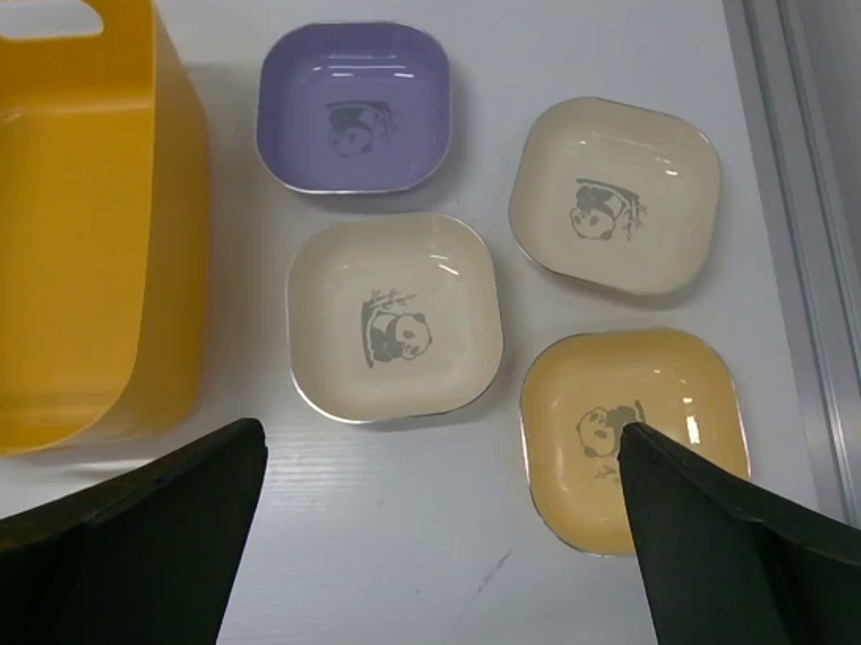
The arm's lateral step to align the jaws with the purple plate at pixel [352, 120] is 8.4 centimeters to the left.
The arm's lateral step to align the jaws with the cream plate at pixel [395, 322] is 4.5 centimeters to the left.
Ignoring sideways offset, the purple plate at pixel [352, 120] is ahead of the fingertips along the gripper's pointing direction by 37.3 centimeters.
The photo places the cream plate at pixel [395, 322] at a depth of 44.9 centimeters.
